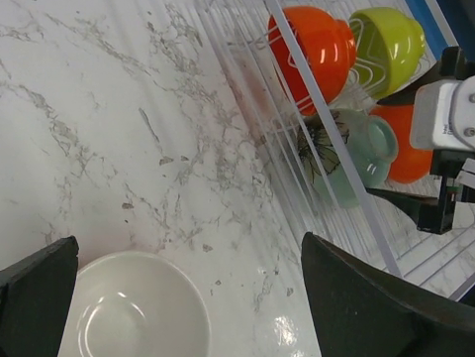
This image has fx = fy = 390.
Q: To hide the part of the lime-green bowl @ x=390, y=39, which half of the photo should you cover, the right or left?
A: right
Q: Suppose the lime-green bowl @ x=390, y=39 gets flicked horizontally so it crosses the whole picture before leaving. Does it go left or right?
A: left
